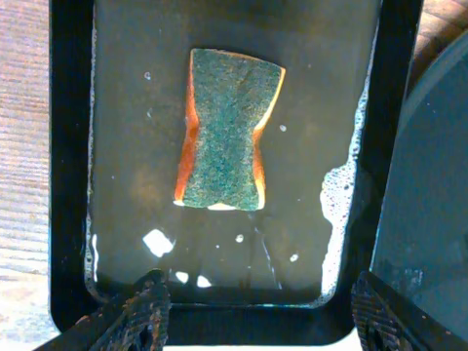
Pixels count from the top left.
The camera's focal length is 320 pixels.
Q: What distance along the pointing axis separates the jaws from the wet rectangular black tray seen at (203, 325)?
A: approximately 7.2 cm
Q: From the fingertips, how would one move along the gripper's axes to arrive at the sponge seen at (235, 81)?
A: left: 1.4 cm, up: 4.1 cm, forward: 11.3 cm
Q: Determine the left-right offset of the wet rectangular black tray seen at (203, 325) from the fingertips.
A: left: 3.7 cm
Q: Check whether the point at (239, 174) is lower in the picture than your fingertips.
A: no
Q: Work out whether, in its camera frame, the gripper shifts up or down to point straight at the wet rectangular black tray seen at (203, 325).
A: down
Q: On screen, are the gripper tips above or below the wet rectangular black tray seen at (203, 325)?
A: above
